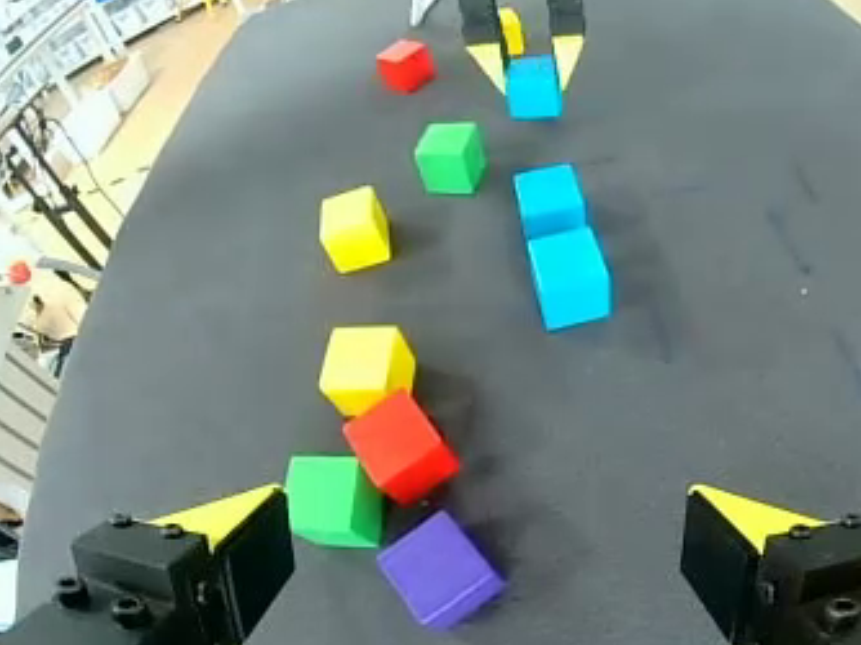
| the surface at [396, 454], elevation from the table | 30 mm. |
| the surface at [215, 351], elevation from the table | 0 mm. |
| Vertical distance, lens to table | 207 mm. |
